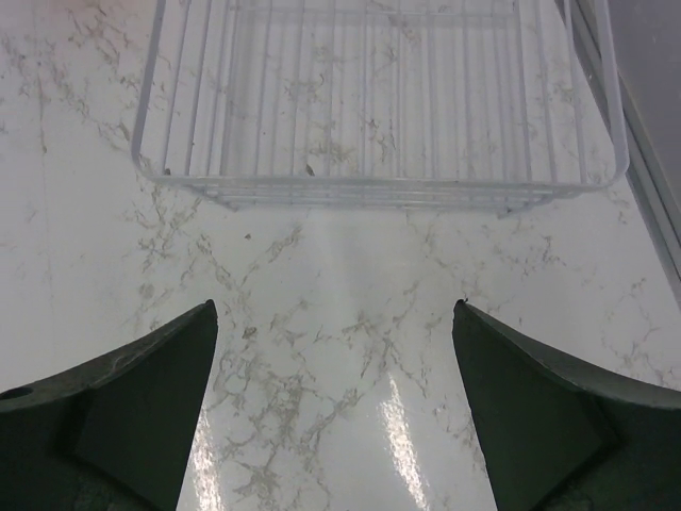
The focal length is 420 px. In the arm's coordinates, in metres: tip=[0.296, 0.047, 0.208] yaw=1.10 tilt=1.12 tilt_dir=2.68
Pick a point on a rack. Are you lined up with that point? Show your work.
Rack: pixel (415, 103)
Going straight down, the gripper lands at: (342, 343)
Error right in the image ≈ 0.071 m
Error up in the image ≈ 0.219 m
Image right, in the arm's axes = (cos(yaw), sin(yaw)) = (cos(1.10), sin(1.10)) = (0.454, 0.891)
Image up, in the arm's axes = (-sin(yaw), cos(yaw)) = (-0.891, 0.454)
Move = error right × image right + error up × image up = 0.071 × (0.454, 0.891) + 0.219 × (-0.891, 0.454) = (-0.163, 0.163) m
New position = tip + move = (0.296, 0.047) + (-0.163, 0.163) = (0.133, 0.210) m
Distance to move = √((-0.163)² + 0.163²) = 0.231 m
Lined up (within 0.02 m)? 0.231 ≥ 0.02, so no
